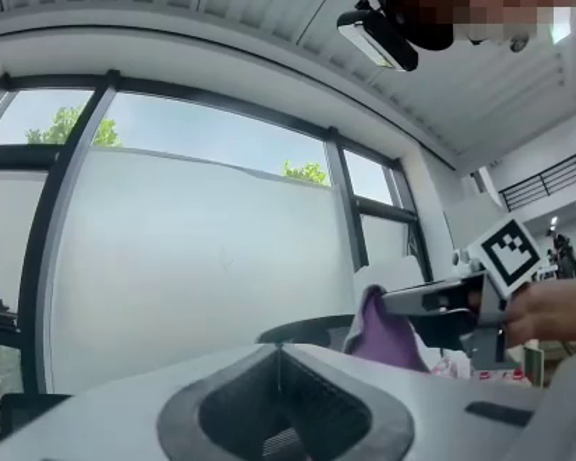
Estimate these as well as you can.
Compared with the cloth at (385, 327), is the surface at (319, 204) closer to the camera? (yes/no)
No.
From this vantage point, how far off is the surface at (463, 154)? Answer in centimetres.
246.3cm.
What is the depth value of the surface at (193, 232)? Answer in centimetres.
99.2cm.
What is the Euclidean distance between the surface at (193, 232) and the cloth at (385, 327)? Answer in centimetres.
97.0cm.
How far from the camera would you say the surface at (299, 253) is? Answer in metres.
1.250m.
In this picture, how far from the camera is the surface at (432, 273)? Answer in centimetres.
170.6cm.
